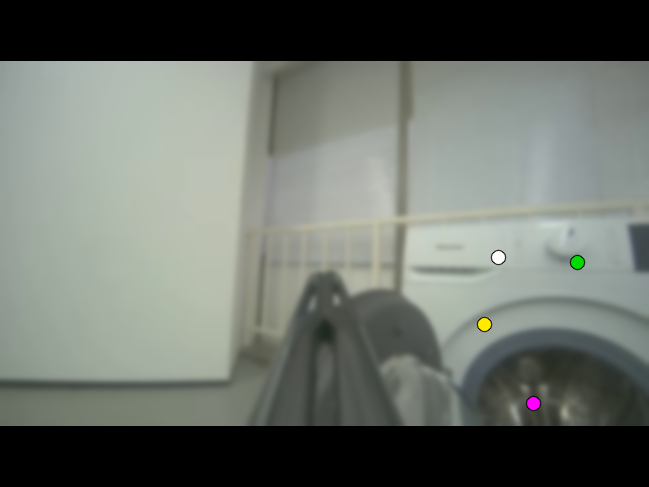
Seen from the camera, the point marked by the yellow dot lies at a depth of 46.8cm.
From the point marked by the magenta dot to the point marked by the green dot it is 53.3cm.
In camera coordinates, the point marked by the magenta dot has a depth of 67.0cm.
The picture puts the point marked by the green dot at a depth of 40.4cm.
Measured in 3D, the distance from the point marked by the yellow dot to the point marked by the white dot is 13.1cm.
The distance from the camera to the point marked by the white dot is 46.6cm.
